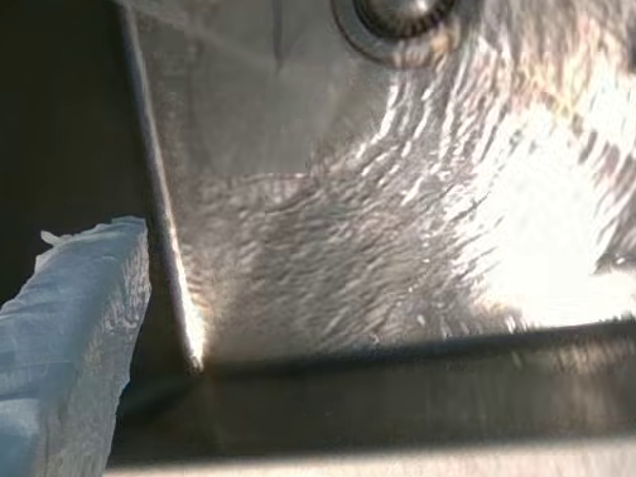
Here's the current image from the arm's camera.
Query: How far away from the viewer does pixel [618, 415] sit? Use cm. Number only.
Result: 39.5
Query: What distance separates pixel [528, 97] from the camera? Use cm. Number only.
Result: 58.4
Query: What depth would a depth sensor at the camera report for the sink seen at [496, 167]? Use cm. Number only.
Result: 59.6
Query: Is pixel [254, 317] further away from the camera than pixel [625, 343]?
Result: Yep
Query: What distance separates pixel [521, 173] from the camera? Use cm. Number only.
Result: 58.9
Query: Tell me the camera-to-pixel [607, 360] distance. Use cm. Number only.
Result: 50.6
